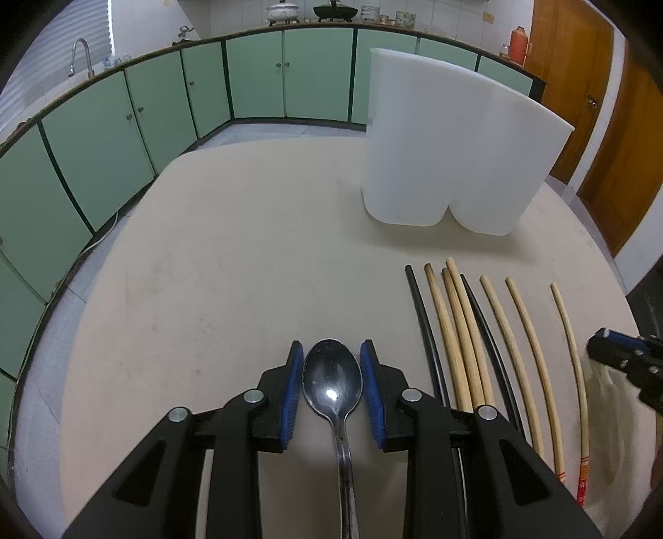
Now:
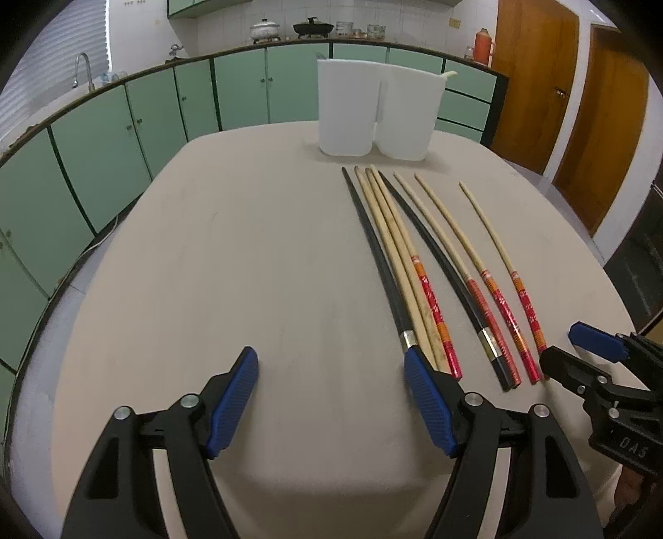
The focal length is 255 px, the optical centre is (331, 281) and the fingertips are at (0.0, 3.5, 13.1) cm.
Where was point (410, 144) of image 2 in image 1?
[500, 216]
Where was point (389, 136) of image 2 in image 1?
[475, 200]
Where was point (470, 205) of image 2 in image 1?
[562, 330]
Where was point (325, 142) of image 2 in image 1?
[380, 200]
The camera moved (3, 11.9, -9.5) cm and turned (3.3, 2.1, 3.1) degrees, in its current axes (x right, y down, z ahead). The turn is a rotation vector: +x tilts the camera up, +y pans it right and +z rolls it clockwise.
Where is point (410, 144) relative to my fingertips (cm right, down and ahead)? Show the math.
In image 1: (500, 216)
Lens distortion: too large to triangulate
Depth by eye ~ 27.1 cm
Right of the camera ~ 9.8 cm
Down from the camera ~ -17.0 cm
From the fingertips = (right, down, depth) - fingertips = (9.8, -17.0, 27.1) - (0.0, 3.5, 13.1) = (9.8, -20.5, 14.0) cm
Is that point where the fingertips would close? no
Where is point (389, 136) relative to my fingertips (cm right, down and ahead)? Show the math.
In image 1: (475, 200)
Lens distortion: too large to triangulate
Depth by eye ~ 26.8 cm
Right of the camera ~ 7.1 cm
Down from the camera ~ -17.7 cm
From the fingertips = (right, down, depth) - fingertips = (7.1, -17.7, 26.8) - (0.0, 3.5, 13.1) = (7.1, -21.2, 13.7) cm
Is that point where the fingertips would close? no
